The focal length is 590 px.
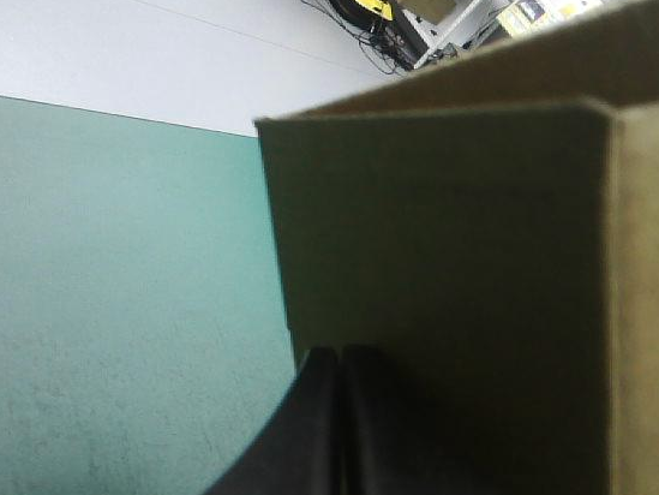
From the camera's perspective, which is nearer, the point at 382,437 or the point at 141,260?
the point at 382,437

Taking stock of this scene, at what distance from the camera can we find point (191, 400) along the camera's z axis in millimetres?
529

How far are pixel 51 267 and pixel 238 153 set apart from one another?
0.353 m

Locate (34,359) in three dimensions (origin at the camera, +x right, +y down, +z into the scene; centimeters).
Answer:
(-22.7, 8.6, 46.5)

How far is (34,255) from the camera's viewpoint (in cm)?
52.2

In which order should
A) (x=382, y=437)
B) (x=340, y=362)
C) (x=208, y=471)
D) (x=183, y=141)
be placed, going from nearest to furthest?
1. (x=382, y=437)
2. (x=340, y=362)
3. (x=208, y=471)
4. (x=183, y=141)

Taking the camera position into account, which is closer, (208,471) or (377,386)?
(377,386)

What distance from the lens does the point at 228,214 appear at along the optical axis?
0.724 metres

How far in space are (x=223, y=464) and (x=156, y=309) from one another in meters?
0.156

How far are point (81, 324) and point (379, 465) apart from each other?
484 millimetres

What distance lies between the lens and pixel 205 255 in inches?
25.85

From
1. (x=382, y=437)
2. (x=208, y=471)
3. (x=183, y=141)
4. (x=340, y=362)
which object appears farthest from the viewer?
(x=183, y=141)

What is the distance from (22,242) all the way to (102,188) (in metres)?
0.119

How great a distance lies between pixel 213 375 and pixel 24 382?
0.534 feet

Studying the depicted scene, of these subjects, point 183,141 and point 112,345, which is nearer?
point 112,345

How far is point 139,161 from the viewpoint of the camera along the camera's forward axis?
68.4cm

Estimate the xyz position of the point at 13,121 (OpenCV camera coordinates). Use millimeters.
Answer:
(-317, -127, 603)

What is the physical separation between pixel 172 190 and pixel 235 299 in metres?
0.154

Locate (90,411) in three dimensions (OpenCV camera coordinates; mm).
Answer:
(-184, 127, 467)

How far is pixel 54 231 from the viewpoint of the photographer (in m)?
0.551

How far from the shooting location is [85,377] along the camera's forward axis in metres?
0.481

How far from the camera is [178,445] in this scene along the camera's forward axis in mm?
496

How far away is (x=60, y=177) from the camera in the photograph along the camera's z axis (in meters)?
0.595
